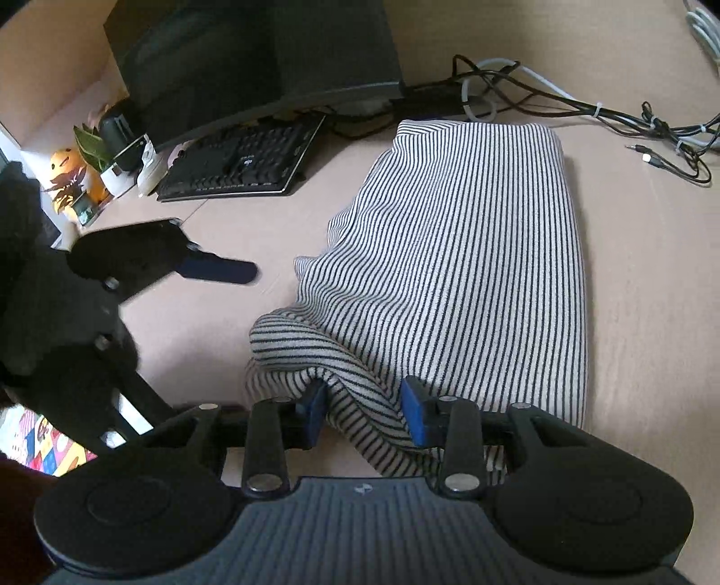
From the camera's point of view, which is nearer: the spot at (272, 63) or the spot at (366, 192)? the spot at (366, 192)
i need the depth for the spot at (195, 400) 24.4 cm
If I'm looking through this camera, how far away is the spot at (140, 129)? 83.4 cm
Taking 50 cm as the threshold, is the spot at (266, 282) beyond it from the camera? no
